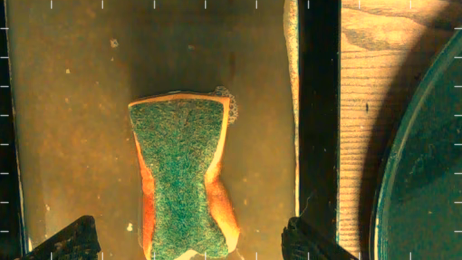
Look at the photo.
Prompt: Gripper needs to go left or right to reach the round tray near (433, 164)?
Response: Confirmed: right.

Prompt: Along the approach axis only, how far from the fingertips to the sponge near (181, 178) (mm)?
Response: Approx. 54 mm.

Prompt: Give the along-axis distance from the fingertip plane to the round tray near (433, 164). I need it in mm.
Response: Approx. 84 mm.

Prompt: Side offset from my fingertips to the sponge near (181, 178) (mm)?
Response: 4 mm to the left, roughly.

